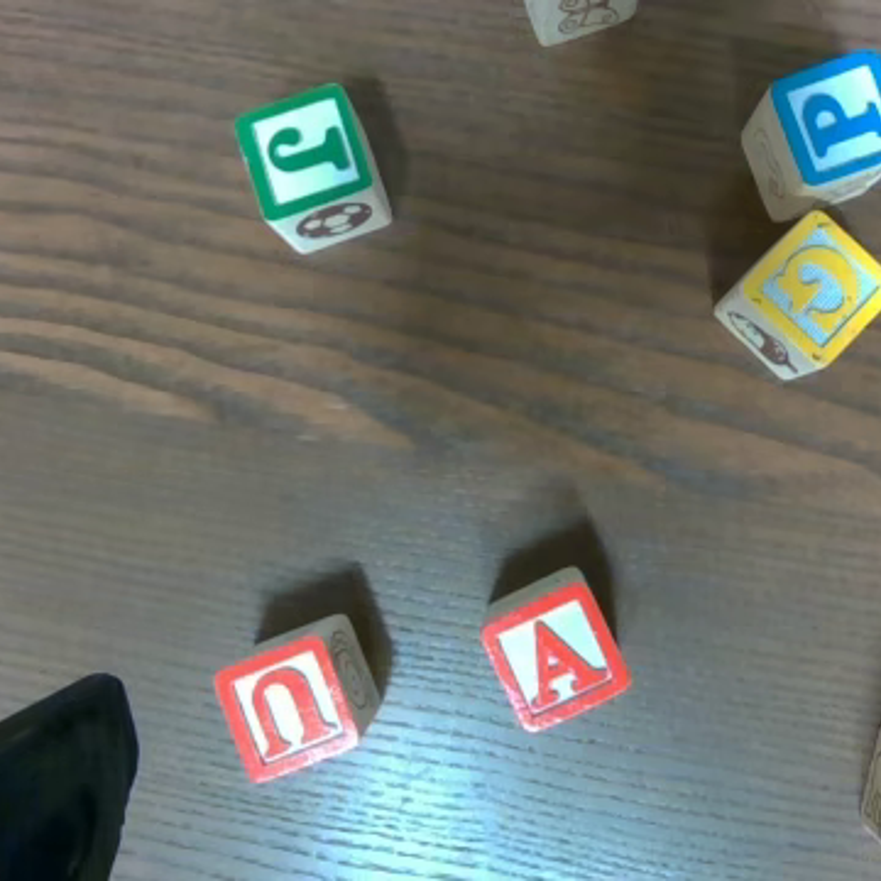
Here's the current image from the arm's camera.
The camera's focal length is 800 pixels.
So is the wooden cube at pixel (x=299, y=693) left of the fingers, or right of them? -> left
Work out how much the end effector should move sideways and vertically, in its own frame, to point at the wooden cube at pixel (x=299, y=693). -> left: 53 mm / down: 73 mm
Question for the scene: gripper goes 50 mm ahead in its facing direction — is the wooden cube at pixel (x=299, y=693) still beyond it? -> yes
